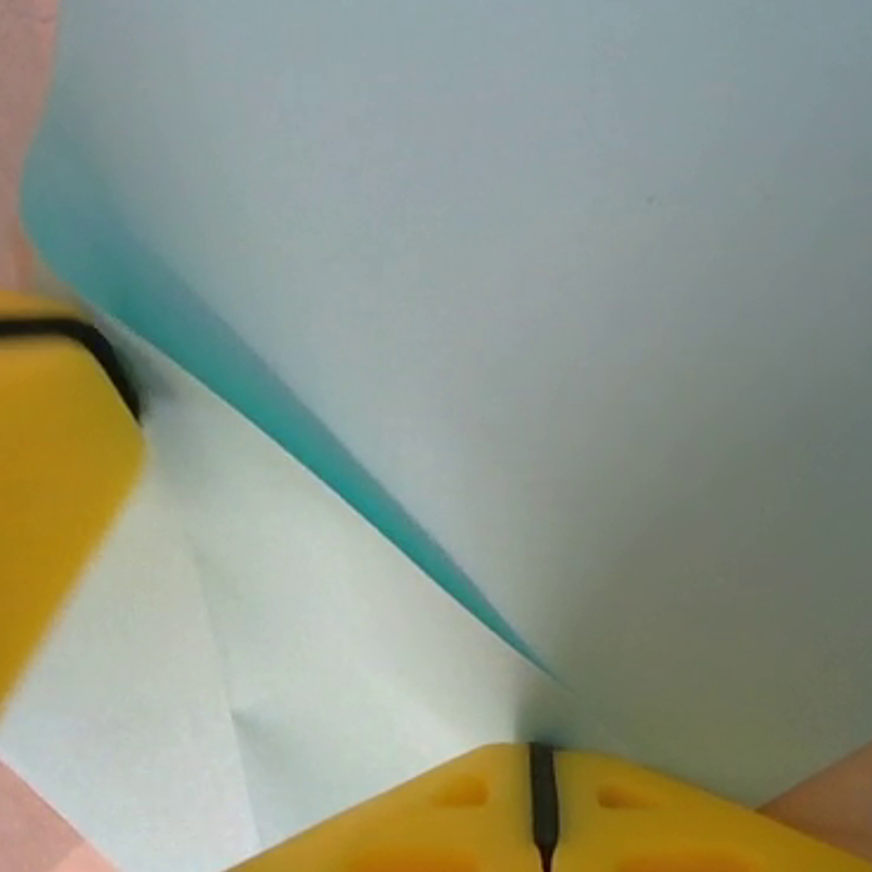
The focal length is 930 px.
Operator: need to line up on the paper at pixel (788, 265), how much each way
Report lengths in millimeters.
Robot: 12 mm to the right and 59 mm up, roughly.
Operator: What is the depth value of the paper at pixel (788, 265) (millimeters)?
Robot: Looks like 51 mm.
